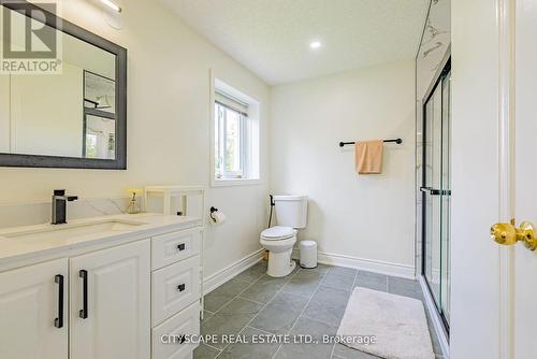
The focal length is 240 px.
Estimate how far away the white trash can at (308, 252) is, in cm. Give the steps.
Edge pixels: (308, 240), (308, 268)
Actual span ≈ 33.4 cm
Span in pixels = 268 - 240 = 28 px
Depth = focal length × actual span / span in pixels = 240 × 33.4 / 28 = 286.3 cm
